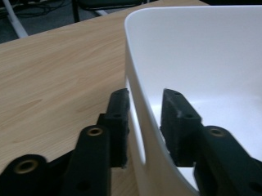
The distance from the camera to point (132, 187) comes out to 8.0 inches.
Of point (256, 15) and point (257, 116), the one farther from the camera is point (257, 116).
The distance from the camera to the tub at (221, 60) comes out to 9.8 inches.
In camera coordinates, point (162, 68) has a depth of 9.4 inches.
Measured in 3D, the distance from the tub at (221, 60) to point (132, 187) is 8.0 inches.
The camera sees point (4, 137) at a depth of 9.2 inches.
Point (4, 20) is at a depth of 62.5 inches.
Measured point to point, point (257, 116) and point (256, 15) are 5.5 inches apart.
